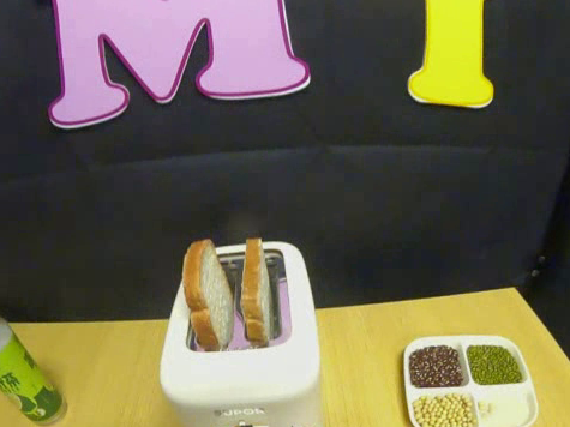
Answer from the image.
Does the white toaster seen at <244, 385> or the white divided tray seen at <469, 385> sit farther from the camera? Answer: The white divided tray
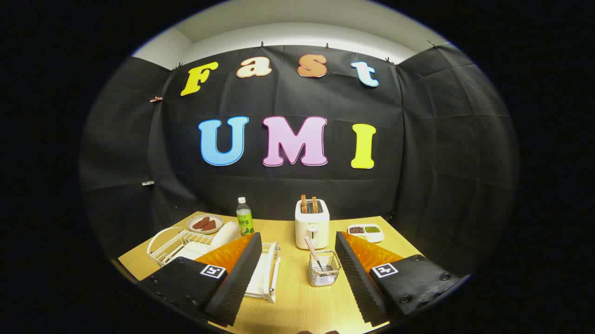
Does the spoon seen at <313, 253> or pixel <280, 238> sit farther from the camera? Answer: Pixel <280, 238>
